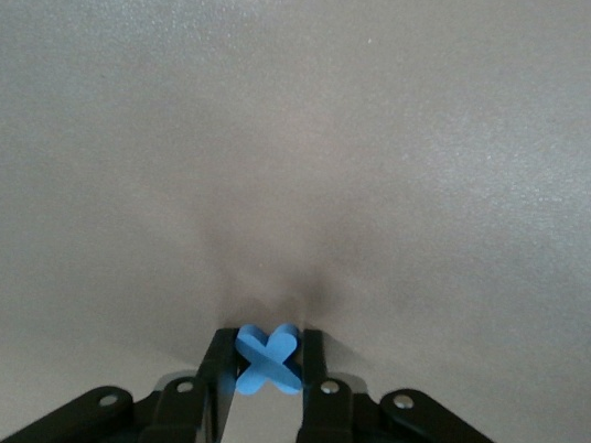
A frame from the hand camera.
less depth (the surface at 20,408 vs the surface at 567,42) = surface at 567,42
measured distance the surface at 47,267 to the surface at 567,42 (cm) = 18.8
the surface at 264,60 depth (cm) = 13.4
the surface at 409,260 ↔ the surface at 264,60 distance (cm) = 8.2
